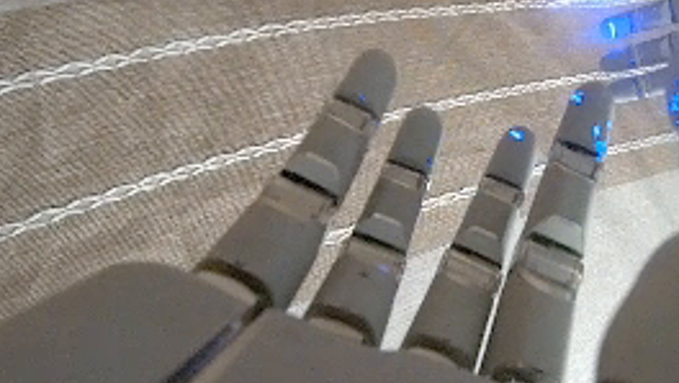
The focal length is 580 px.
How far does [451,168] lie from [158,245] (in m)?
0.33

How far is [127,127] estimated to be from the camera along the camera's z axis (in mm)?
589

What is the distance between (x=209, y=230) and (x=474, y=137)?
0.32m

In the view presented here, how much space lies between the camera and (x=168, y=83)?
59.9 centimetres

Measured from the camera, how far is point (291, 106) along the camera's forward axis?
24.98 inches

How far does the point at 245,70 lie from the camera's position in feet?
2.04

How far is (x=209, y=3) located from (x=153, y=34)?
5.9 cm

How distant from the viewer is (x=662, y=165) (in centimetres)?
81.4

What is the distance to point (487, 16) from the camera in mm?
718

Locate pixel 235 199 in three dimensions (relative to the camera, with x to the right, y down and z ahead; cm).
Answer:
(-9.6, 0.8, 61.7)

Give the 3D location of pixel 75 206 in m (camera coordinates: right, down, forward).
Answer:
(-0.221, 0.014, 0.577)

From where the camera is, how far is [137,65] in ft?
1.94

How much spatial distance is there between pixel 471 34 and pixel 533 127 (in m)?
0.14

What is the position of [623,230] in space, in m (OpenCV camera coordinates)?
(0.421, 0.052, 0.783)

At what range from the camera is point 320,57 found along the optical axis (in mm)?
644

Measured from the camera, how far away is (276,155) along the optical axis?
629mm
